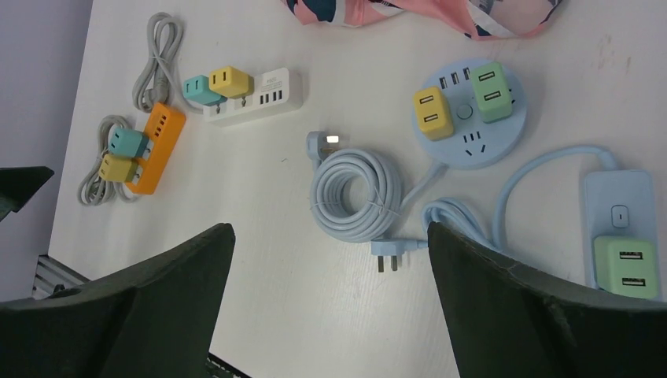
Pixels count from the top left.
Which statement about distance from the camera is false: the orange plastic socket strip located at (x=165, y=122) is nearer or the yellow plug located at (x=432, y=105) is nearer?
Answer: the orange plastic socket strip is nearer
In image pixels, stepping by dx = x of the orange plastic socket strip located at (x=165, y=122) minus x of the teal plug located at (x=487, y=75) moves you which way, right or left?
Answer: left
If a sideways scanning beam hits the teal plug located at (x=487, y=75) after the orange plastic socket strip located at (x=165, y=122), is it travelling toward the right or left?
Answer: right
